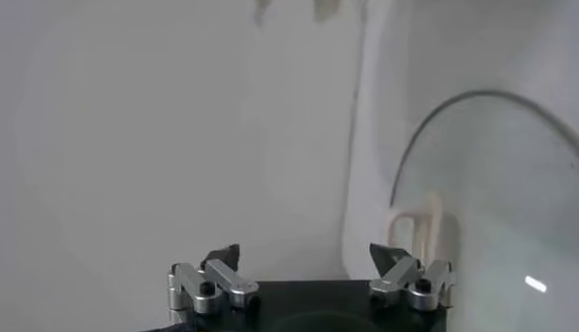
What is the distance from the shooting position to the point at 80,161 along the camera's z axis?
0.62 meters

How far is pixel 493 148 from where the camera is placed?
250mm

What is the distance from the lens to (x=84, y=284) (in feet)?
2.20

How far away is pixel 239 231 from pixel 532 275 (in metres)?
0.54

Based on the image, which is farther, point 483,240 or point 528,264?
point 483,240

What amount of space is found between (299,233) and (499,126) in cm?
49.0

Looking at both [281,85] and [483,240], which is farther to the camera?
[281,85]

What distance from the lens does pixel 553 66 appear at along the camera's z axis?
20.4cm

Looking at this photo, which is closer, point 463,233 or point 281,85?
point 463,233

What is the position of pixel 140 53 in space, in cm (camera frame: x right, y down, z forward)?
(-27.1, -20.3, 58.8)

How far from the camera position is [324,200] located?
0.67 m

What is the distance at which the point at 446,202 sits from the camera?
1.006ft

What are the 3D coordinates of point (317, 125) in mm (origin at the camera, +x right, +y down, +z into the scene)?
(54, -78, 641)

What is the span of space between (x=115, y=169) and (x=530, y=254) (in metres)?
0.65

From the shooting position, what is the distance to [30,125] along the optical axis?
0.60m

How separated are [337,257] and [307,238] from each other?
8.0cm

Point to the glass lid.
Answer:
[503,188]

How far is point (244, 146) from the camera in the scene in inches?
25.09
